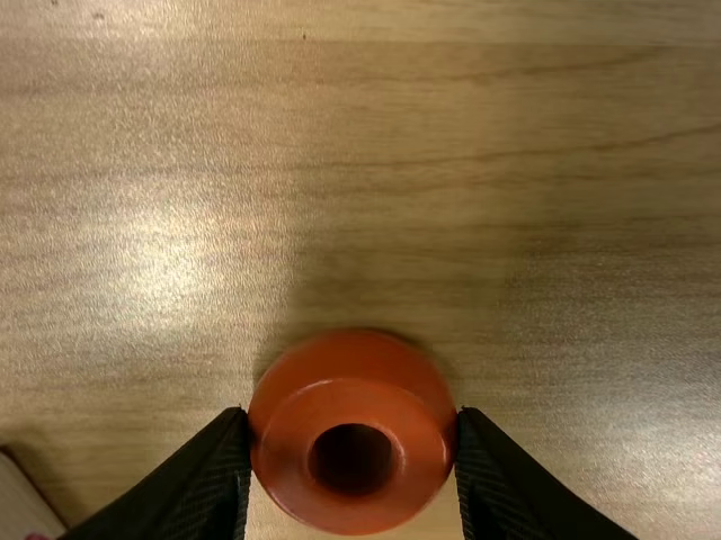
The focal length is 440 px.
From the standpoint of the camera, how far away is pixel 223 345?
99 millimetres

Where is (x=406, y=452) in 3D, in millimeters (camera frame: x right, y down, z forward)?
(10, 36, 87)

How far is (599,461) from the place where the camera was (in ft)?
0.36

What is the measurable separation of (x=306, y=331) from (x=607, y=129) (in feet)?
0.24

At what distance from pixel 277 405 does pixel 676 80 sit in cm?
9.9

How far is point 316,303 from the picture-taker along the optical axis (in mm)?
96

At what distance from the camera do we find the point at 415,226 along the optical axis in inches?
3.60

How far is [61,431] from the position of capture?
10.6 cm

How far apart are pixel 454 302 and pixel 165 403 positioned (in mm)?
72

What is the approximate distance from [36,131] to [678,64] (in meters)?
0.13

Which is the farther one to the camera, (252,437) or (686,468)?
(686,468)

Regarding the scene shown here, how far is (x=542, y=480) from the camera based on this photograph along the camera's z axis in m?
0.06

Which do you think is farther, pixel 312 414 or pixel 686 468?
pixel 686 468

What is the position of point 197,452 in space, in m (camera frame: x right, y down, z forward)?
(-0.025, 0.030, 0.071)

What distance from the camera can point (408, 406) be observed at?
0.276 ft

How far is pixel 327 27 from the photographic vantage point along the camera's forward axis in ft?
0.27

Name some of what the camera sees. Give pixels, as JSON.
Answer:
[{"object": "orange ring", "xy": [350, 399]}]
